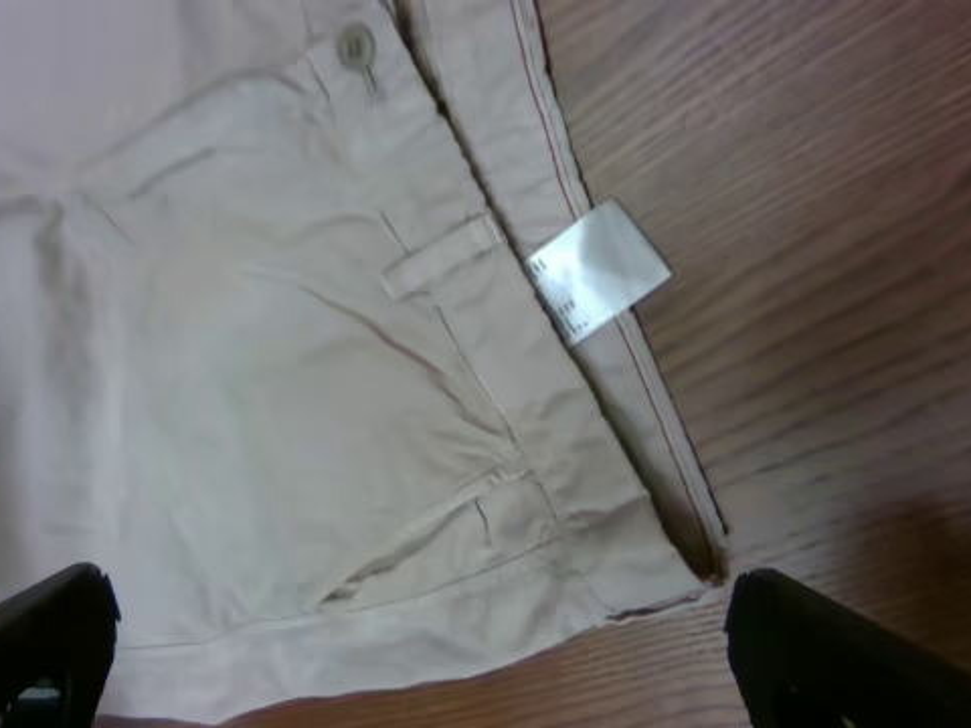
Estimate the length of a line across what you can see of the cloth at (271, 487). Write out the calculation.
Physical size ~ 31.3 cm
Edges: (95, 162), (381, 688)
Size in pixels = sqrt((381 - 95)**2 + (688 - 162)**2) = 599 px
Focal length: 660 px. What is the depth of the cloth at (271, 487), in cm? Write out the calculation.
Depth = focal length * physical size / size in pixels = 660 * 31.3 / 599 = 34.5 cm
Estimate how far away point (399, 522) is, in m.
0.303
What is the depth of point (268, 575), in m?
0.351
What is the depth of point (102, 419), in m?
0.389
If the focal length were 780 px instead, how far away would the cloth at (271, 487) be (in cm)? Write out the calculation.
Depth = focal length * physical size / size in pixels = 780 * 31.3 / 599 = 40.8 cm
